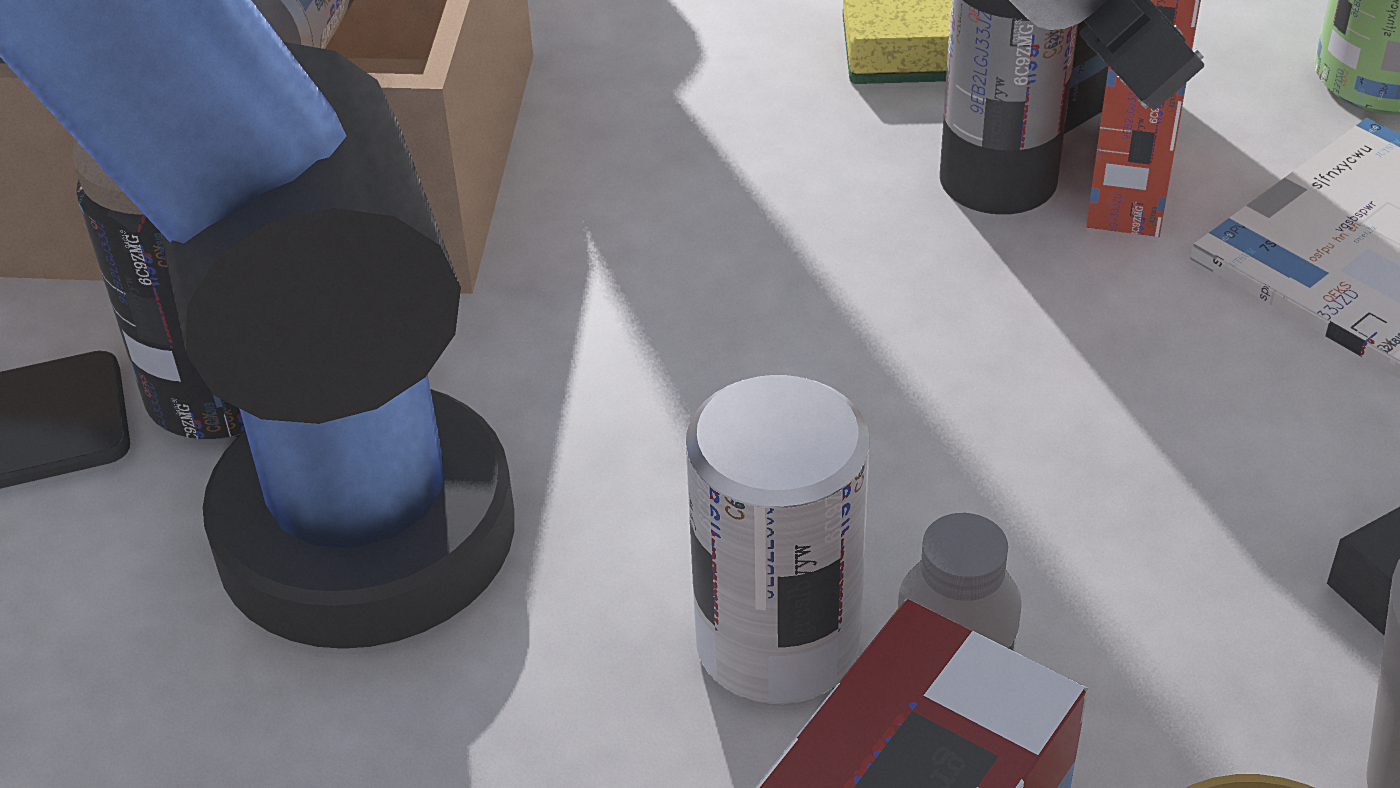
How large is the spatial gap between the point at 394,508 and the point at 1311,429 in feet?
1.32

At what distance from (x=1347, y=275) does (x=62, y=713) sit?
60.5 centimetres

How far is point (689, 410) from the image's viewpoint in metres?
0.88

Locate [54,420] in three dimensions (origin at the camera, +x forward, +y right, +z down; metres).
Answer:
(0.877, -0.290, 0.012)

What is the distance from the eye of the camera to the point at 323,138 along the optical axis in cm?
67.0

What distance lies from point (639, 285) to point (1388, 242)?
360 mm

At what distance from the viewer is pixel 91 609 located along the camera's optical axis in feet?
2.65

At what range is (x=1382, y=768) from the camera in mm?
703

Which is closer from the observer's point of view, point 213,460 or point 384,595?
point 384,595

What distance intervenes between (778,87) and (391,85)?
26.6cm

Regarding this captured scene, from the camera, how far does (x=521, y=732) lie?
2.484 ft

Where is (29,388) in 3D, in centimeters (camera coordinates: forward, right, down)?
(89.3, -30.7, -0.3)

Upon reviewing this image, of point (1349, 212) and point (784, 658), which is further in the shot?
point (1349, 212)

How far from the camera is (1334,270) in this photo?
3.026 feet

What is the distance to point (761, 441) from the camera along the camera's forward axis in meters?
0.70

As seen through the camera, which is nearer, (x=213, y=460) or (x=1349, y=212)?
(x=213, y=460)

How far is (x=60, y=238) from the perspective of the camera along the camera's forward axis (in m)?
0.94
